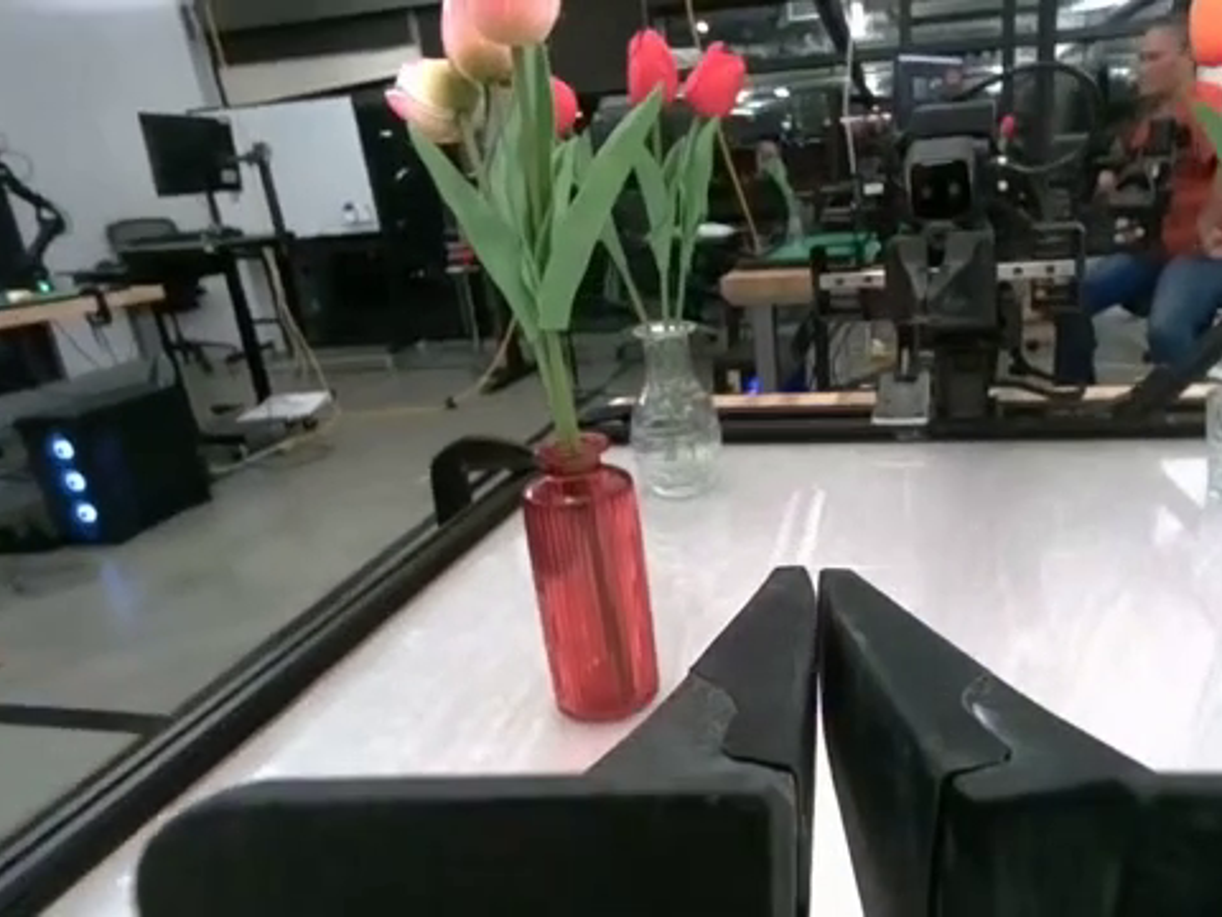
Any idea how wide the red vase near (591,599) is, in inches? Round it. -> 2 inches
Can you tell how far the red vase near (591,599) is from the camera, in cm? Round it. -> 38 centimetres
